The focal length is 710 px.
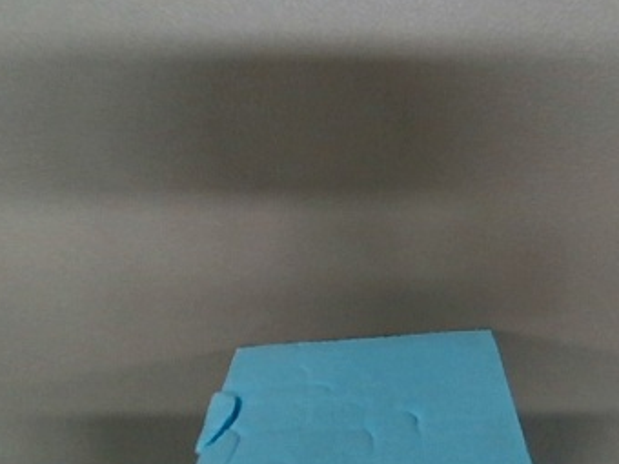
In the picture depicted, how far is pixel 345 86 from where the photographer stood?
0.465 feet

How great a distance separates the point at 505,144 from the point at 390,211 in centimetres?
2.8

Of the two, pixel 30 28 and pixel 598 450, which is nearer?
pixel 30 28

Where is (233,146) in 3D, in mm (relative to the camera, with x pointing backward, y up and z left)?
(-148, 18, 15)

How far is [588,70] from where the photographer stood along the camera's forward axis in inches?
5.39

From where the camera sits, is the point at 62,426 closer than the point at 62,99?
No

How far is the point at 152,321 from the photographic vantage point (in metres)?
0.16

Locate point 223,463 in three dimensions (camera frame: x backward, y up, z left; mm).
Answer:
(-124, -40, 15)

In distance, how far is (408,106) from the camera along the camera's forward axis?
0.14 m

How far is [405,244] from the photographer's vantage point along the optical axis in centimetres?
15.3

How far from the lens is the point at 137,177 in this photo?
0.499 feet

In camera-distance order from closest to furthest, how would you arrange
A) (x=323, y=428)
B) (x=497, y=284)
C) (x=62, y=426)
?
(x=323, y=428), (x=497, y=284), (x=62, y=426)

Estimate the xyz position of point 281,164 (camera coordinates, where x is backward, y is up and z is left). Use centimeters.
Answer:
(-14.8, 1.4, 0.5)

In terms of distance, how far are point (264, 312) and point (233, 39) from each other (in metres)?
0.06

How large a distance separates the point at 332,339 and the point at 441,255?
0.03 meters

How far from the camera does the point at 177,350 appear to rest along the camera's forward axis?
166 millimetres

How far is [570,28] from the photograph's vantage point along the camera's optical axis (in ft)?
0.44

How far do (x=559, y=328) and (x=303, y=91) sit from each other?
0.08 metres

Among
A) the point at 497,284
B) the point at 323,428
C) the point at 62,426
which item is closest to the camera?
the point at 323,428

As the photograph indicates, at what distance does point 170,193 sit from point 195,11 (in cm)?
3.8

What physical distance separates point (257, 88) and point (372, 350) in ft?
0.20

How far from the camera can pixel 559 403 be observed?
0.540 ft

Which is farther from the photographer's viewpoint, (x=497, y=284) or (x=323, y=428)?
(x=497, y=284)
